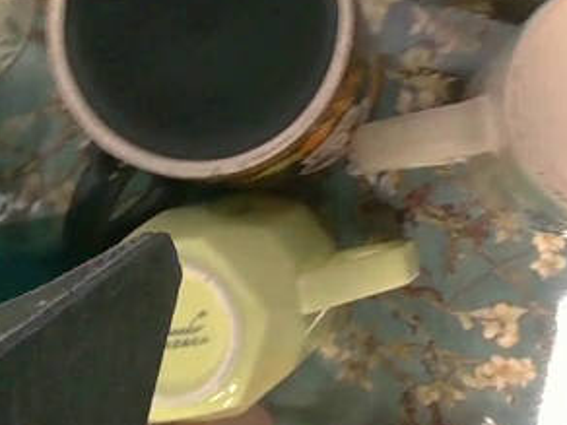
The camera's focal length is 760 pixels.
1. Please estimate how far the surface at (218, 375) lies from the dark mug near (199, 24). Give it in millimeters. No need to be exact. Write numbers in words.
one hundred fourteen millimetres
2. Which is farther out, the surface at (0, 363) or the dark mug near (199, 24)?
the dark mug near (199, 24)
3. What is the distance between the camera and the surface at (414, 210)? Give it in millimeters. No need to be exact. Write numbers in words.
three hundred forty-nine millimetres
4. Of the surface at (564, 284) and the surface at (255, 231), is the latter farther from the camera? True or false?
false
